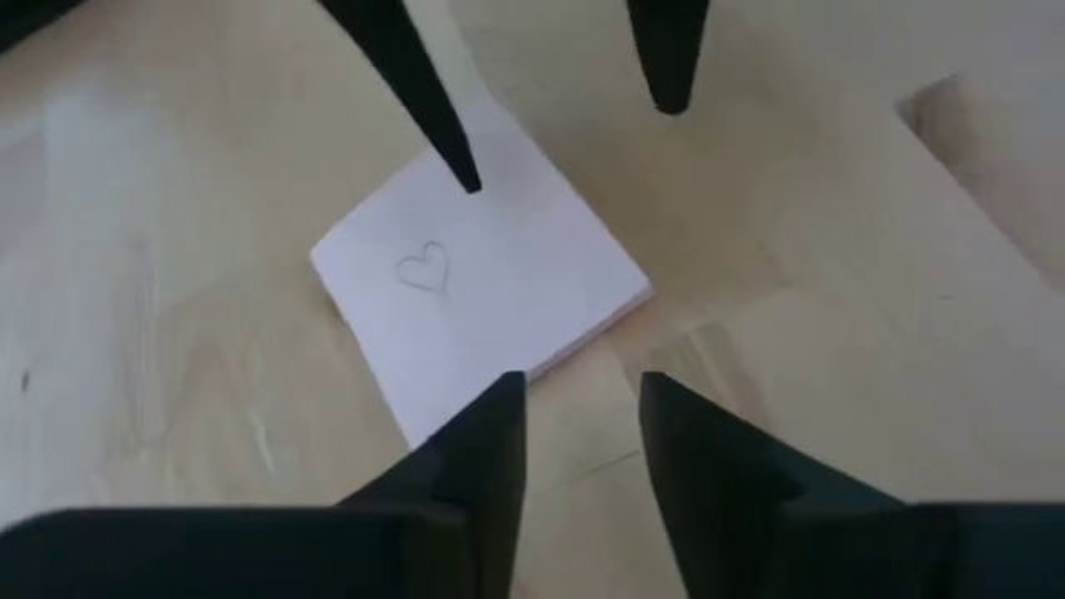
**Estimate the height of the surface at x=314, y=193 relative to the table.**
It's 0.0cm up.

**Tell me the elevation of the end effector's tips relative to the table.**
I'd estimate 2.7cm.

